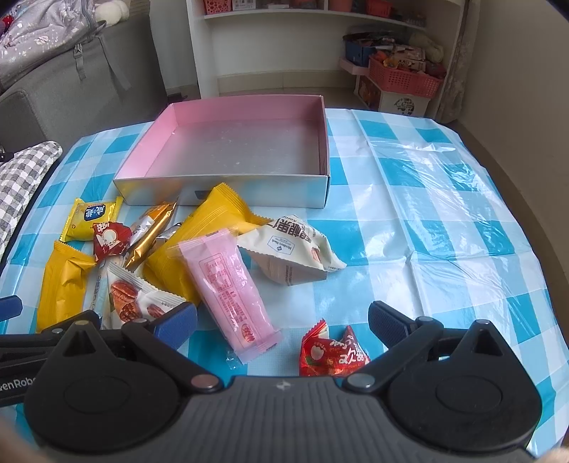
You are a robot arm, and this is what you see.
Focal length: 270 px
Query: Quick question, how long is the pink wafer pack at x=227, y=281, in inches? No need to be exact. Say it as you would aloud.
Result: Four inches
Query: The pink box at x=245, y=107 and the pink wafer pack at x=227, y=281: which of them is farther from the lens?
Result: The pink box
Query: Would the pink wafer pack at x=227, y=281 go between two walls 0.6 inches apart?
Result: No
